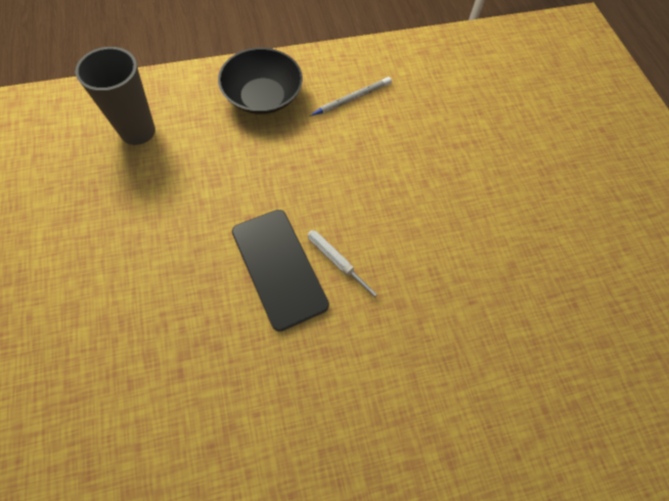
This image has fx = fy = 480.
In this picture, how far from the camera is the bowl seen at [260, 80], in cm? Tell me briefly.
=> The bowl seen at [260, 80] lies at roughly 69.3 cm from the camera.
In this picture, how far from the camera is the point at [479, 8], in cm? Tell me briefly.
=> The point at [479, 8] lies at roughly 158.3 cm from the camera.
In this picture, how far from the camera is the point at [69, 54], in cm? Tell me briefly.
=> The point at [69, 54] lies at roughly 151.0 cm from the camera.
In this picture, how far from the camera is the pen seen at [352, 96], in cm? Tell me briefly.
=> The pen seen at [352, 96] lies at roughly 68.0 cm from the camera.
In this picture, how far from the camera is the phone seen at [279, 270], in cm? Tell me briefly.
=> The phone seen at [279, 270] lies at roughly 56.4 cm from the camera.
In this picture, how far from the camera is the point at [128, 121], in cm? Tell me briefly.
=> The point at [128, 121] lies at roughly 59.3 cm from the camera.
